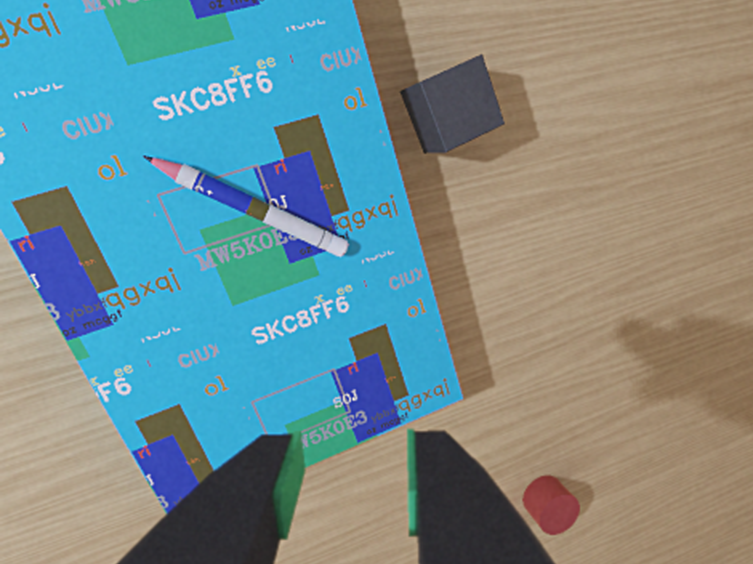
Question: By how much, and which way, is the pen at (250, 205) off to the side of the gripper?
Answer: 56 mm left

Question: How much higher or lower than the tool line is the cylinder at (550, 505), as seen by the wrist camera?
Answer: 192 mm down

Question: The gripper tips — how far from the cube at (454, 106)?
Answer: 184 mm

